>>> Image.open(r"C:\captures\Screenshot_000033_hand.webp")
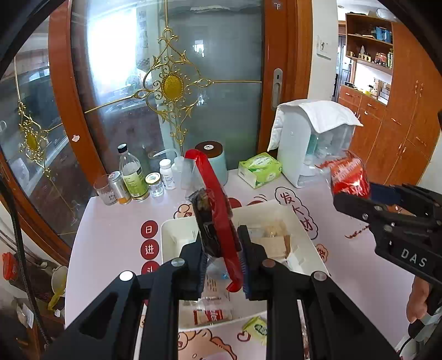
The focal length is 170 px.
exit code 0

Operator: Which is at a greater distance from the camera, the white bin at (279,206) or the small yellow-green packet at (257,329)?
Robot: the white bin
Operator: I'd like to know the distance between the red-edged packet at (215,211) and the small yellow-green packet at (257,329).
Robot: 12.8in
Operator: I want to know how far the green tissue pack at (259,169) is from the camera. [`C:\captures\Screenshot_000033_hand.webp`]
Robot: 21.7in
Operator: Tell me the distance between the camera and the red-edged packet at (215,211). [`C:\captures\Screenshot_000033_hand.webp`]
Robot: 3.2in
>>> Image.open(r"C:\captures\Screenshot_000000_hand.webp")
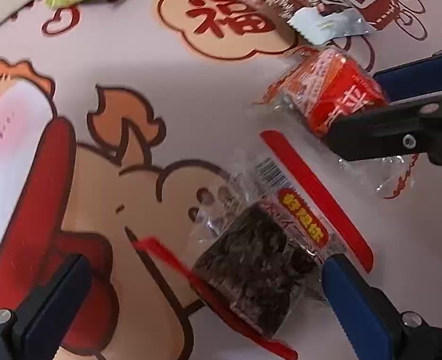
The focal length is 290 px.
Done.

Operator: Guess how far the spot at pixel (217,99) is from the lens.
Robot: 5.7in
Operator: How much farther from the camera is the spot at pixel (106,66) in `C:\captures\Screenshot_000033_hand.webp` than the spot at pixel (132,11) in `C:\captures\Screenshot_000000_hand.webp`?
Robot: 6.3in
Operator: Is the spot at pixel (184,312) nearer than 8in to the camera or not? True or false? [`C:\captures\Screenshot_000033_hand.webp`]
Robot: false
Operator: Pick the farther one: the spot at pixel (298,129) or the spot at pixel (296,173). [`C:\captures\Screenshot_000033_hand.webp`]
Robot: the spot at pixel (296,173)
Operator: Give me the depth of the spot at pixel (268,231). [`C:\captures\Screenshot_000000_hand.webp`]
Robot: 4.4in
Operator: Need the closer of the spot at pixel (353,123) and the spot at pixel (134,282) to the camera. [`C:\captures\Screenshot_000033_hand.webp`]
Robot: the spot at pixel (134,282)
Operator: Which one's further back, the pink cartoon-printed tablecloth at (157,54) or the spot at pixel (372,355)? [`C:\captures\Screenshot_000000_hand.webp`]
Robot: the pink cartoon-printed tablecloth at (157,54)
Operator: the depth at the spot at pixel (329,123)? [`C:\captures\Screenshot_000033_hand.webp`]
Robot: 15.4in
